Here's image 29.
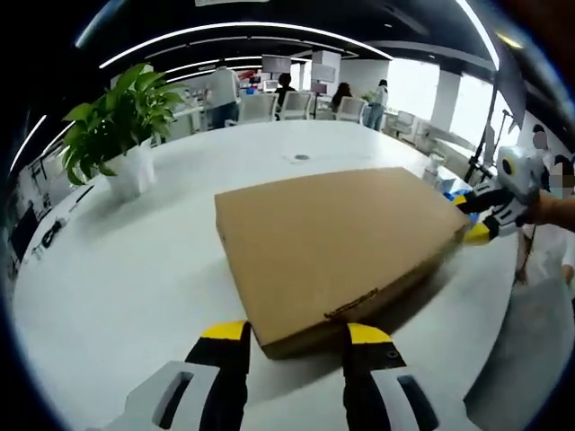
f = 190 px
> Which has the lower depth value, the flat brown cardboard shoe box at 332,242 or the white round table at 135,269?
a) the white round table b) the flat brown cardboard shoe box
b
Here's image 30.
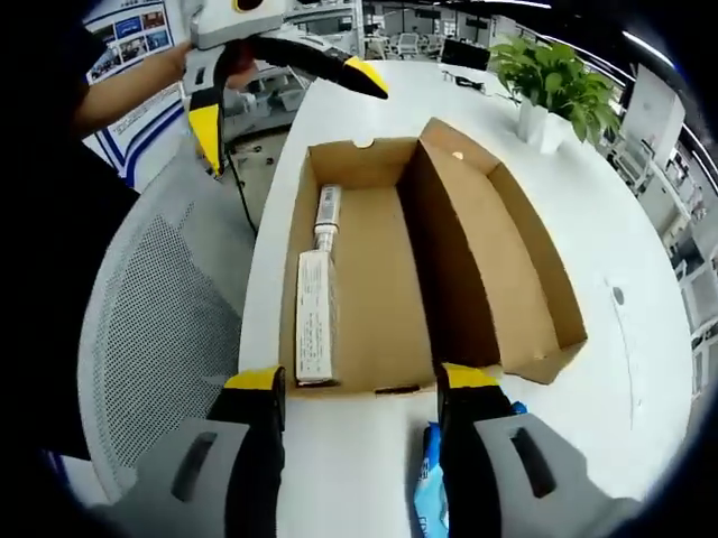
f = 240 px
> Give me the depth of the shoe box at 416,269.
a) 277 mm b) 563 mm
a
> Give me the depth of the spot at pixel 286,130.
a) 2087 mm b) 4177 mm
a
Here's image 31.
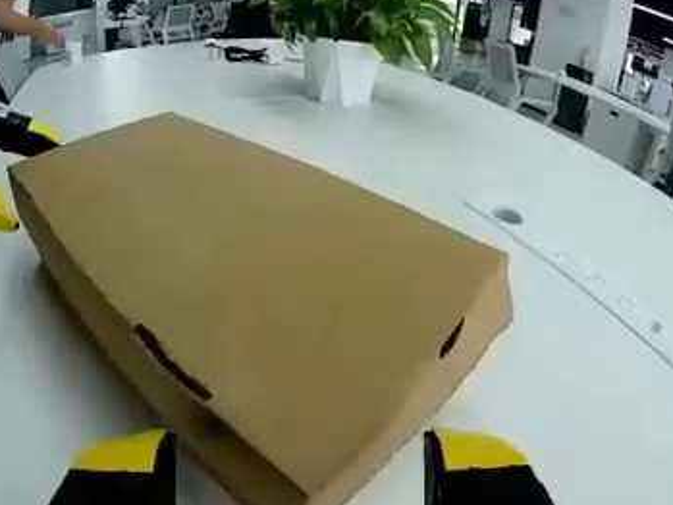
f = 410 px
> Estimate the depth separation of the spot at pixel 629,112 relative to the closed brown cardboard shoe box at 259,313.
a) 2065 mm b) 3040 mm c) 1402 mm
a
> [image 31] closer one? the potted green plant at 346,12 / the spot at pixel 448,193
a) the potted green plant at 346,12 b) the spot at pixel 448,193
b
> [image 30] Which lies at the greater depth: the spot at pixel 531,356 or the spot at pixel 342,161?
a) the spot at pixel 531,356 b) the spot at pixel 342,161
b
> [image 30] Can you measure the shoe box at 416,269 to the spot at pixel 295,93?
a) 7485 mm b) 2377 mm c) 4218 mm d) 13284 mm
b
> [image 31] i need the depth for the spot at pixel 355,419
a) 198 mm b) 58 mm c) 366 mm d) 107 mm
d
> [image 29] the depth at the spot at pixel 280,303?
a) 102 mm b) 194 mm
a
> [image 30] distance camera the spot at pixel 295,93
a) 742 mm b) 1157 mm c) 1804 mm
c
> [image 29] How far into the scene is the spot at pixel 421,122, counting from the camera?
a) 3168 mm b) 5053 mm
a
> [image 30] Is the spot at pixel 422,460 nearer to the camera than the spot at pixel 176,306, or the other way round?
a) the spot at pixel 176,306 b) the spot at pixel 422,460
b
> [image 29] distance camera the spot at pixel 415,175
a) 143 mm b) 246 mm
b
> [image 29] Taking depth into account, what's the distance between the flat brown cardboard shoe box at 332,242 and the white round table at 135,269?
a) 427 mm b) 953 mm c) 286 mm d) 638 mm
c
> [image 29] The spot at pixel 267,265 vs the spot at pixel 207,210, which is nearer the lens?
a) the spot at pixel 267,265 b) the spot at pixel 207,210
a
